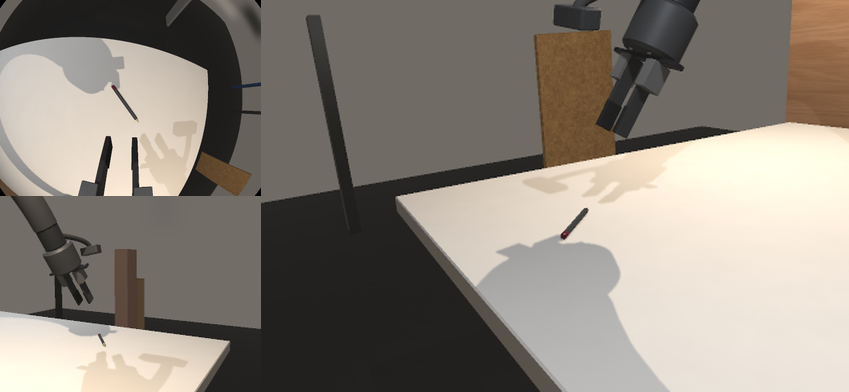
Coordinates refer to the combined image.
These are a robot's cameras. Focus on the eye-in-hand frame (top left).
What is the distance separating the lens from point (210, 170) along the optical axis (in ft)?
3.403

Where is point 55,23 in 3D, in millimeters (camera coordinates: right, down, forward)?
(-1270, -1261, 982)

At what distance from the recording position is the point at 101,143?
23.3 cm

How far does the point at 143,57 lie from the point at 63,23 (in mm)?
1757

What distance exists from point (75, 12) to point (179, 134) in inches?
81.40

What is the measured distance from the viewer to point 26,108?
18.7 cm

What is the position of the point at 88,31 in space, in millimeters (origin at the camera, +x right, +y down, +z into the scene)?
(-593, -943, 1099)

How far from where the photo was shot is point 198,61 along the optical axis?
4.721 ft

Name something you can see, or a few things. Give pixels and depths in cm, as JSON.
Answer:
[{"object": "pencil", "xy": [124, 102], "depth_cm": 24.0}]

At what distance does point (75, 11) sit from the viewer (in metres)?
1.046

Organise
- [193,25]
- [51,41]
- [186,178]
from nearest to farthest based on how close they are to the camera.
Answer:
[51,41], [186,178], [193,25]

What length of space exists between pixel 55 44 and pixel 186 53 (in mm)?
1782

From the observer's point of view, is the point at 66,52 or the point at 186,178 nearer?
the point at 66,52

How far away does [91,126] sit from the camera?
0.230 meters

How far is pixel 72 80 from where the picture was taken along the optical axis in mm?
224

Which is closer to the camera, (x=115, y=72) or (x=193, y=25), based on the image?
(x=115, y=72)

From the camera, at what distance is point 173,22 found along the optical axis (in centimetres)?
138.0

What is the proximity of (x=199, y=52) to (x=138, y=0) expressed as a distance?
1.590m
